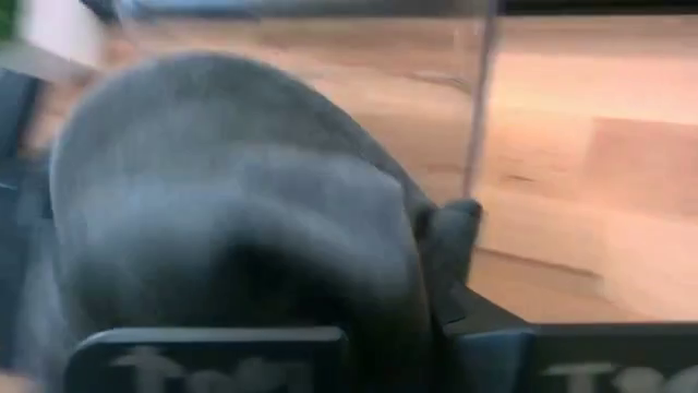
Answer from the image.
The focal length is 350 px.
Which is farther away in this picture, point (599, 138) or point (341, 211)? point (599, 138)
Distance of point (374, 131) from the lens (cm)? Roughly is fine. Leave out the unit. 22
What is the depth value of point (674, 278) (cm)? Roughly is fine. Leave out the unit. 15
